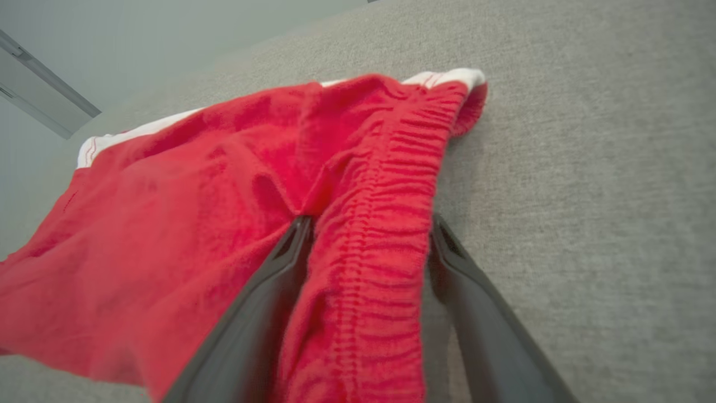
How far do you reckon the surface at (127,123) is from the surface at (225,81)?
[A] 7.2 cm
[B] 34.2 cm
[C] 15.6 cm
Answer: C
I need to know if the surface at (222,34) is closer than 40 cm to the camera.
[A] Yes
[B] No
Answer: B
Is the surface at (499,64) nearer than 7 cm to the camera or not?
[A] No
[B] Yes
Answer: A
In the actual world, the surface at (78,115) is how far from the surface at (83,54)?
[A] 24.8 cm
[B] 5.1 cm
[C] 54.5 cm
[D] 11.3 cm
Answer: A
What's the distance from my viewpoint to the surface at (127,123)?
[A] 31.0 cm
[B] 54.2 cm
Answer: A
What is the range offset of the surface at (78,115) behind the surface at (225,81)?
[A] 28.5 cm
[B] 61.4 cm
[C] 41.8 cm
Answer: B
